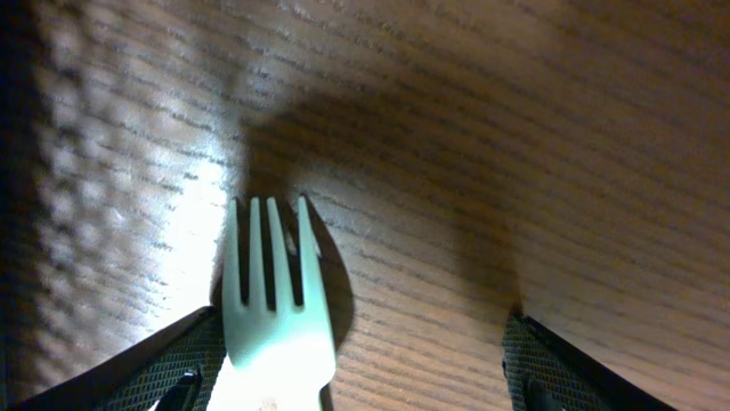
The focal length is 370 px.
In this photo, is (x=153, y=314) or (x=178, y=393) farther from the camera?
(x=153, y=314)

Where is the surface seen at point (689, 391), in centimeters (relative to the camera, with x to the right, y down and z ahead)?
(9.2, 5.2, 10.3)

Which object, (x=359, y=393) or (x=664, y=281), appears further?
(x=359, y=393)

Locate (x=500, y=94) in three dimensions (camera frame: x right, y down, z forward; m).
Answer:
(0.027, -0.021, 0.071)

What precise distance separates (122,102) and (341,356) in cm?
8.1

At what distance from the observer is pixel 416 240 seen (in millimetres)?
85

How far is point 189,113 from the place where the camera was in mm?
75

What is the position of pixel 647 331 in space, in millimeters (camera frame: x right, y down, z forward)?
(74, 33, 94)

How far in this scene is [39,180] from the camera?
0.082m

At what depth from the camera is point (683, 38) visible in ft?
0.216

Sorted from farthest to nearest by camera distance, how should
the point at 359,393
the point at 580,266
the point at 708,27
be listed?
1. the point at 359,393
2. the point at 580,266
3. the point at 708,27

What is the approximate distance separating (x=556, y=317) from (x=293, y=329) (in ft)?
0.215

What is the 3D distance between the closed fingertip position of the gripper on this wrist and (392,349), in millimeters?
11

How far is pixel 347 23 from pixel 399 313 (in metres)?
0.068

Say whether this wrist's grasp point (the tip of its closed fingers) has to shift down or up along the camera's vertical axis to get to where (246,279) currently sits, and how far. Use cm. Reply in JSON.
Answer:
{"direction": "up", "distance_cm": 1.7}

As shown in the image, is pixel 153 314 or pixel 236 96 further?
pixel 153 314

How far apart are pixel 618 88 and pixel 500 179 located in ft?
0.089

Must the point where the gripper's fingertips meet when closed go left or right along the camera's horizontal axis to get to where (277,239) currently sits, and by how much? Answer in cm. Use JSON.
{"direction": "left", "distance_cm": 1.9}

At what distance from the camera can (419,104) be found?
0.072 meters

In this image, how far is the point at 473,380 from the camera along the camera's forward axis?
0.341 ft

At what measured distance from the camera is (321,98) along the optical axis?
0.073 meters

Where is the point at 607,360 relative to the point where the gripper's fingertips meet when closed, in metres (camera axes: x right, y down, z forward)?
(0.067, 0.007, 0.004)

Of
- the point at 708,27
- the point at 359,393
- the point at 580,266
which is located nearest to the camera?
the point at 708,27

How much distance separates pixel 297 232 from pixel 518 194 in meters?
0.050

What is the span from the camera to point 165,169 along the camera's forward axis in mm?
80

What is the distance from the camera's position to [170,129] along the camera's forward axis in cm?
7.6

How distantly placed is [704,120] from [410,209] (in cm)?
6.0
